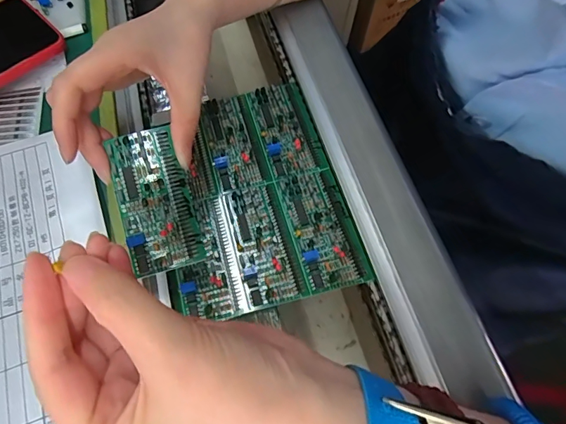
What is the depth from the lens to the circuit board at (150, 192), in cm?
24.5
